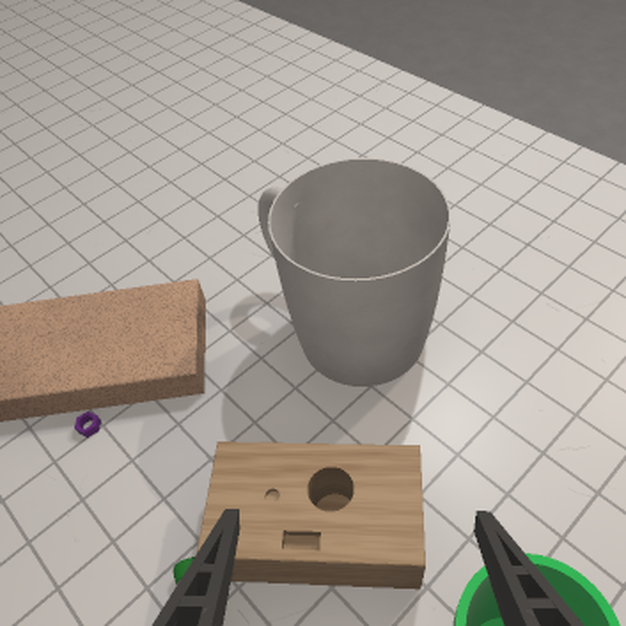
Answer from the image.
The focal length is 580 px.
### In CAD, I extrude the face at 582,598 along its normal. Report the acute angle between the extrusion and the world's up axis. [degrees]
87

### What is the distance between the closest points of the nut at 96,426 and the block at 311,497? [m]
0.090

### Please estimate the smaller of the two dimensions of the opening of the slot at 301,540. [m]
0.008

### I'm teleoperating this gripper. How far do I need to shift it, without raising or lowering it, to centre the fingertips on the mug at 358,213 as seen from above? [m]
0.181

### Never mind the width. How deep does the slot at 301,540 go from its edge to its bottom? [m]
0.006

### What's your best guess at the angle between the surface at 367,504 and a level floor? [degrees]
0

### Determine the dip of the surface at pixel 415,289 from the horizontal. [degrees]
89

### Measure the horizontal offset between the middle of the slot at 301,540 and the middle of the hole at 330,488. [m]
0.028

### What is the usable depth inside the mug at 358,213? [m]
0.100

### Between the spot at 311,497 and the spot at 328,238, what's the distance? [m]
0.163

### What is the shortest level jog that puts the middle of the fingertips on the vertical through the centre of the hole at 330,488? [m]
0.060

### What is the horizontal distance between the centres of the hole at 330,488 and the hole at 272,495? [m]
0.028

